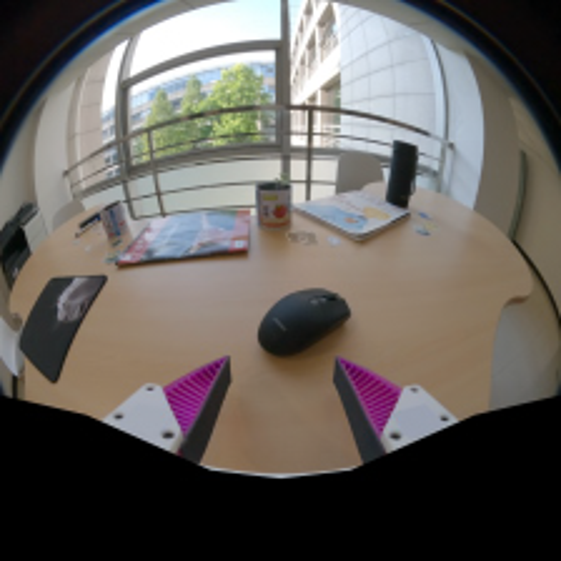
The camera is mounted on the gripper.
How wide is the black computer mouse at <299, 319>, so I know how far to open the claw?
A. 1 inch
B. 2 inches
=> B
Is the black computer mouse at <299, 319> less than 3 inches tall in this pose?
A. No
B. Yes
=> B
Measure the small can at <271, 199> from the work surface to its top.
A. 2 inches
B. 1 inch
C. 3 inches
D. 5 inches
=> C
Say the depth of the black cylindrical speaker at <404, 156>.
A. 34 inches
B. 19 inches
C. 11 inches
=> B
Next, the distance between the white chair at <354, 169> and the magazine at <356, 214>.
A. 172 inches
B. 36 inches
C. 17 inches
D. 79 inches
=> B
